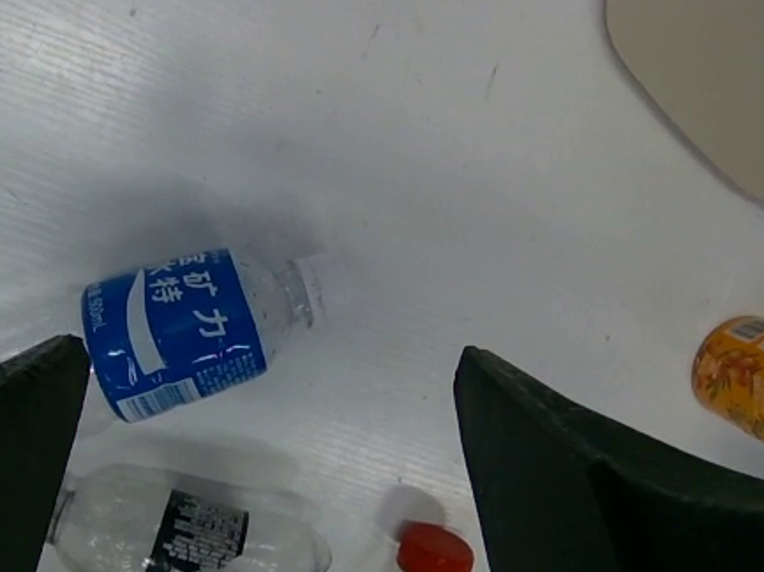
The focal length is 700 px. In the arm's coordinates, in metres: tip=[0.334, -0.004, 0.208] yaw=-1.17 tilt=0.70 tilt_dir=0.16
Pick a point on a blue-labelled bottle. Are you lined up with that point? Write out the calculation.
Blue-labelled bottle: pixel (180, 331)
Spot straight below the gripper: (207, 232)
Error right in the image ≈ -0.015 m
Error up in the image ≈ -0.032 m
Image right, in the arm's axes = (cos(yaw), sin(yaw)) = (cos(-1.17), sin(-1.17)) = (0.390, -0.921)
Image up, in the arm's axes = (-sin(yaw), cos(yaw)) = (0.921, 0.390)
Move = error right * image right + error up * image up = -0.015 * (0.390, -0.921) + (-0.032) * (0.921, 0.390) = (-0.035, 0.001) m
New position = tip + move = (0.334, -0.004) + (-0.035, 0.001) = (0.299, -0.003) m
Distance to move = sqrt((-0.035)^2 + 0.001^2) = 0.035 m
Lined up (within 0.02 m)? 0.035 >= 0.02, so no
